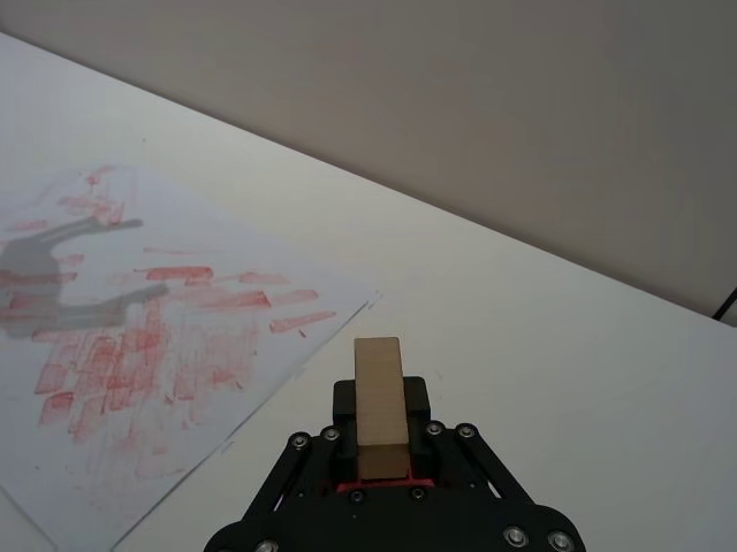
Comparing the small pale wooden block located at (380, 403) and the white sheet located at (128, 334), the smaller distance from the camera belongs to the small pale wooden block.
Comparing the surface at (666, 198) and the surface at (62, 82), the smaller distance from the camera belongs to the surface at (666, 198).
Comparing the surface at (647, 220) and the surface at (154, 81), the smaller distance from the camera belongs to the surface at (647, 220).
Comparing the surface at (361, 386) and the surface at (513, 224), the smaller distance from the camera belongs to the surface at (361, 386).
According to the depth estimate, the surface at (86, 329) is 10.0 inches from the camera.
